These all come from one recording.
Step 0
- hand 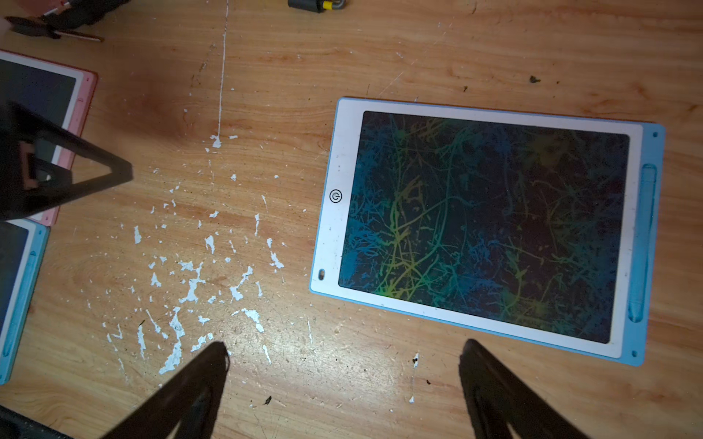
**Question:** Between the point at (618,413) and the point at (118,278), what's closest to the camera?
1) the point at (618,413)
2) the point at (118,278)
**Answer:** 1) the point at (618,413)

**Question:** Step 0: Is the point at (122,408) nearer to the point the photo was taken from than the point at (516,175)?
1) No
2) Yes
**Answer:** 1) No

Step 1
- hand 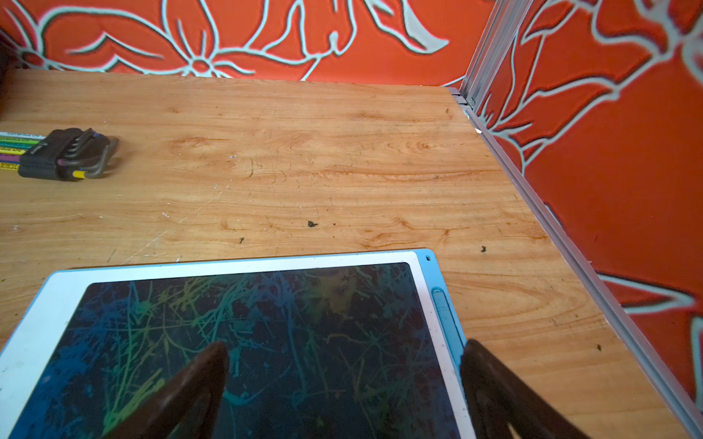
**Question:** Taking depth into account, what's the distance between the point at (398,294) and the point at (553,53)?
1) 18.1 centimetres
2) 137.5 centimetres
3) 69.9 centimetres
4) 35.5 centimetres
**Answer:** 4) 35.5 centimetres

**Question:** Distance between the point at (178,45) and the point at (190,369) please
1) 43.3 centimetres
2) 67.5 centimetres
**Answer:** 1) 43.3 centimetres

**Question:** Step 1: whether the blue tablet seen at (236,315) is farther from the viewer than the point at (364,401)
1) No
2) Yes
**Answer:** 2) Yes

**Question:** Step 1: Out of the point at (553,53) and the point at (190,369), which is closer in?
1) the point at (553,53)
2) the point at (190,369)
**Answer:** 2) the point at (190,369)

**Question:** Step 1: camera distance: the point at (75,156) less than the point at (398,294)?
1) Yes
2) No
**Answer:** 2) No

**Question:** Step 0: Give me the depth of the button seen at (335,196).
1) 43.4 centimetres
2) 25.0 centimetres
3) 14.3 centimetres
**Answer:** 2) 25.0 centimetres

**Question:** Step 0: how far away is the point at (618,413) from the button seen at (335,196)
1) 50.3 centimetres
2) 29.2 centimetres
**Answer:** 2) 29.2 centimetres

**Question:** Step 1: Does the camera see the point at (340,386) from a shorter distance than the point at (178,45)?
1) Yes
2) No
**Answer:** 1) Yes

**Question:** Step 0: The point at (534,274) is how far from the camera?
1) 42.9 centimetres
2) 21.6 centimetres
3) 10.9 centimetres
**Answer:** 2) 21.6 centimetres

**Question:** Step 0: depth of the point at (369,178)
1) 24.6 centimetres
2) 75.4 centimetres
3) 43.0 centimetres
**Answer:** 1) 24.6 centimetres

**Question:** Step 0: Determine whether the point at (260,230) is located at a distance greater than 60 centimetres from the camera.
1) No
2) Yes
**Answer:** 1) No

